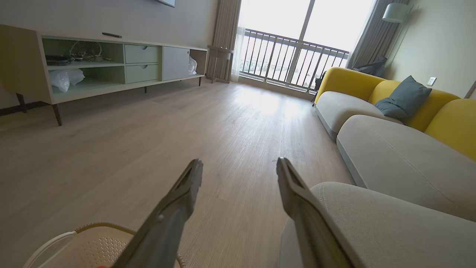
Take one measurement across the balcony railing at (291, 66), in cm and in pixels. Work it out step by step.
Actual span ≈ 81.2 cm
Edges: (287, 86), (297, 40)
Span in the image = √((297 − 287)² + (86 − 40)²) = 47 px
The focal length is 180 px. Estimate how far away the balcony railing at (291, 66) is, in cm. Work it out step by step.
Distance = focal length × actual span ÷ span in the image = 180 × 81.2 ÷ 47 = 311.0 cm
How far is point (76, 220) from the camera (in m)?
0.59
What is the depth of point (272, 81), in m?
3.52
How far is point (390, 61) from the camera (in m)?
2.57
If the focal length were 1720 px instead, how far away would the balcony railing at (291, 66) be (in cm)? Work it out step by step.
Distance = focal length × actual span ÷ span in the image = 1720 × 81.2 ÷ 47 = 2971.6 cm
